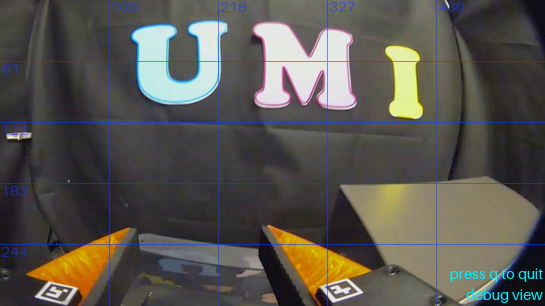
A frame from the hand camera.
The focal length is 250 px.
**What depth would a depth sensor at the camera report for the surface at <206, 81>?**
752 millimetres

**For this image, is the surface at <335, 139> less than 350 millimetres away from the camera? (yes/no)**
No

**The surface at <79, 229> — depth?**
793 millimetres

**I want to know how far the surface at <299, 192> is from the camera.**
867 millimetres

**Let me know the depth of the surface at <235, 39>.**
736 millimetres

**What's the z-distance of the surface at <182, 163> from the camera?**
796 millimetres

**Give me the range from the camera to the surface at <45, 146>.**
679 millimetres

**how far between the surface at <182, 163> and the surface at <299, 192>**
419 millimetres

